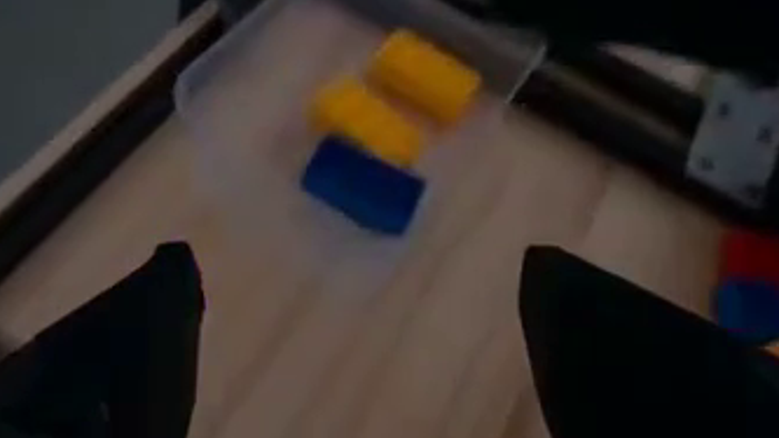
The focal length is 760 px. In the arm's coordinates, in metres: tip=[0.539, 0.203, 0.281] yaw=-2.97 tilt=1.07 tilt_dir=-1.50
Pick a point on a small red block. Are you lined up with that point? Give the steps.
Small red block: pixel (756, 256)
Spot straight below the gripper: below the picture
Gap right in the picture ≈ 0.300 m
Gap up in the picture ≈ 0.184 m
Picture right, in the arm's axes = (cos(yaw), sin(yaw)) = (cos(-2.97), sin(-2.97)) = (-0.985, -0.171)
Picture up, in the arm's axes = (-sin(yaw), cos(yaw)) = (0.171, -0.985)
Move = gap right × picture right + gap up × picture up = 0.300 × (-0.985, -0.171) + 0.184 × (0.171, -0.985) = (-0.264, -0.233) m
Target = tip + move = (0.539, 0.203) + (-0.264, -0.233) = (0.275, -0.030) m
Distance to move = √((-0.264)² + (-0.233)²) = 0.352 m
Lined up (within 0.02 m)? 0.352 ≥ 0.02, so no
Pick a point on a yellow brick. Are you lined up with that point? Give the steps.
Yellow brick: pixel (415, 69)
Spot straight below the gripper: below the picture
Gap right in the picture ≈ 0.098 m
Gap up in the picture ≈ 0.291 m
Picture right, in the arm's axes = (cos(yaw), sin(yaw)) = (cos(-2.97), sin(-2.97)) = (-0.985, -0.171)
Picture up, in the arm's axes = (-sin(yaw), cos(yaw)) = (0.171, -0.985)
Move = gap right × picture right + gap up × picture up = 0.098 × (-0.985, -0.171) + 0.291 × (0.171, -0.985) = (-0.047, -0.303) m
Target = tip + move = (0.539, 0.203) + (-0.047, -0.303) = (0.492, -0.100) m
Distance to move = √((-0.047)² + (-0.303)²) = 0.307 m
Lined up (within 0.02 m)? 0.307 ≥ 0.02, so no
